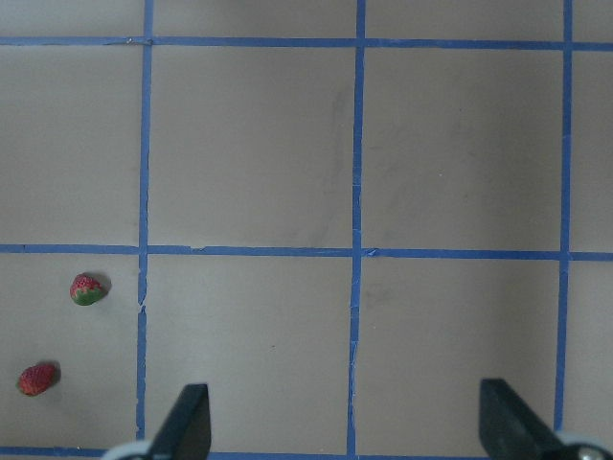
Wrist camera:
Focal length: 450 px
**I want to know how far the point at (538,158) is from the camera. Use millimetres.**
502 mm

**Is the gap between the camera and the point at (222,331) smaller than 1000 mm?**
yes

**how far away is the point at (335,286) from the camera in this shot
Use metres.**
0.506 m

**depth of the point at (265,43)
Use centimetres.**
50.2 cm

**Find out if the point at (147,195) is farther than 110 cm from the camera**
no

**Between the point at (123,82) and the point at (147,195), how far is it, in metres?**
0.130 m

